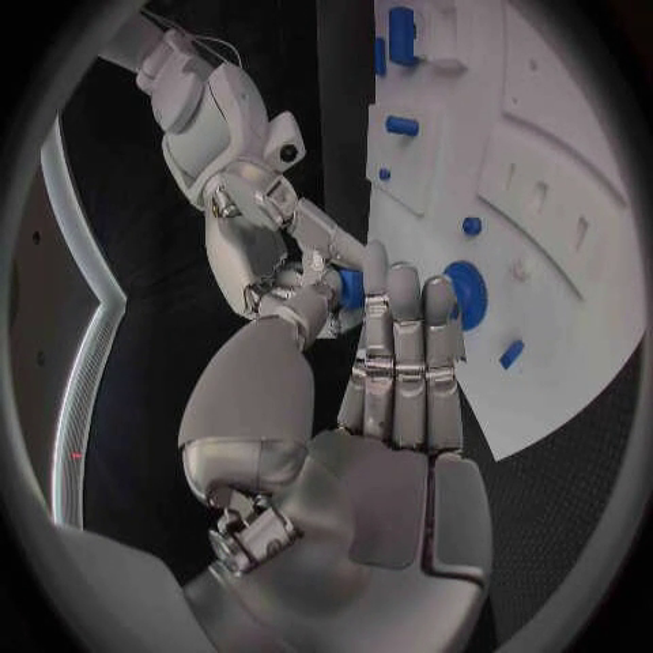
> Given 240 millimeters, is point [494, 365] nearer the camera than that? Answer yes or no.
yes
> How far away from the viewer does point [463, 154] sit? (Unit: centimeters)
about 11.9 centimeters
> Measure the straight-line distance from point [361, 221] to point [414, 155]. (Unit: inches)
about 8.9 inches
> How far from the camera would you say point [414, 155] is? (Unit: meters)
about 0.168 meters
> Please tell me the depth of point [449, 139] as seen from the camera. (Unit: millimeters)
about 126 millimeters
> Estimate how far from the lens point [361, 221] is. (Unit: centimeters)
about 39.0 centimeters
